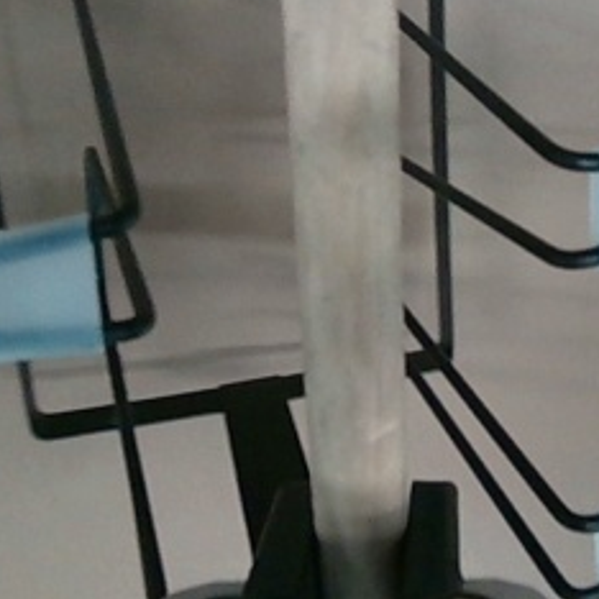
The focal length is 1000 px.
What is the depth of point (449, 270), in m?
0.355
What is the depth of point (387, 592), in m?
0.141
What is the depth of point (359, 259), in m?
0.123
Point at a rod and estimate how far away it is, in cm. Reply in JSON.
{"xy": [336, 52], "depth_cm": 11.5}
